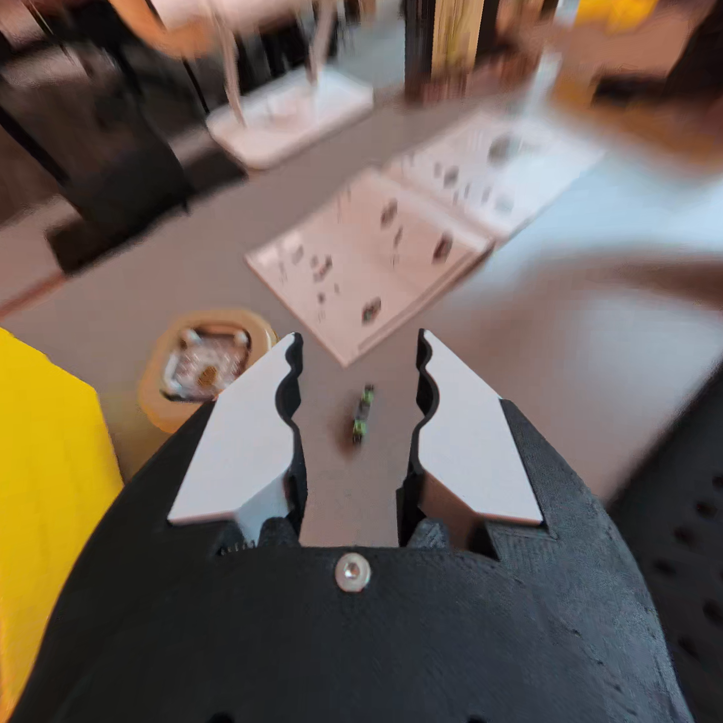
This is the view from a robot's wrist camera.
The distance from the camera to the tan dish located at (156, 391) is 21 centimetres.
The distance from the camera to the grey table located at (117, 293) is 33 centimetres.
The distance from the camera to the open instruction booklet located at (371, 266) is 31 centimetres.
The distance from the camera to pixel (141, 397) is 21 centimetres.
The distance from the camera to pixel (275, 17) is 32 centimetres.
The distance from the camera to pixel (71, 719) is 4 centimetres.
